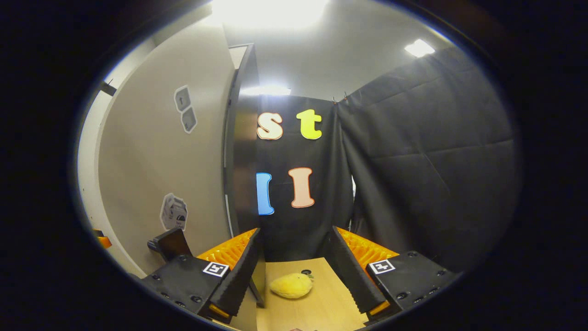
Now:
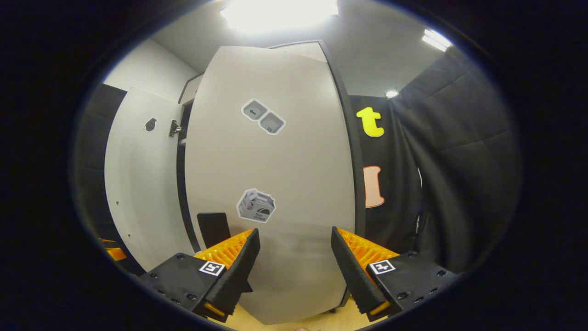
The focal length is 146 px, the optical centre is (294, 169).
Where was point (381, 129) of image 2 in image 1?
[319, 132]
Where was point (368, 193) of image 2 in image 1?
[298, 194]
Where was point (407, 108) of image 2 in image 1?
[350, 113]
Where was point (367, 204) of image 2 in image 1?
[295, 204]
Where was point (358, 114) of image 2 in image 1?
[298, 115]
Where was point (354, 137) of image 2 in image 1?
[227, 148]
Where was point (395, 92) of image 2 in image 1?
[343, 96]
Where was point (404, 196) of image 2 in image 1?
[335, 199]
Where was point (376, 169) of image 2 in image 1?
[307, 171]
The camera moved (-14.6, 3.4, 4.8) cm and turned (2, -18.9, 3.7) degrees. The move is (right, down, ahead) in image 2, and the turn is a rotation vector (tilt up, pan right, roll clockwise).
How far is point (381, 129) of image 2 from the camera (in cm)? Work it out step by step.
Match in image 1: (319, 132)
Lens distortion: too large to triangulate
Depth by eye ≈ 93.2 cm
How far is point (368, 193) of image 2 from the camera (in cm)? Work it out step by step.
Match in image 1: (298, 194)
Lens distortion: too large to triangulate
Depth by eye ≈ 87.0 cm
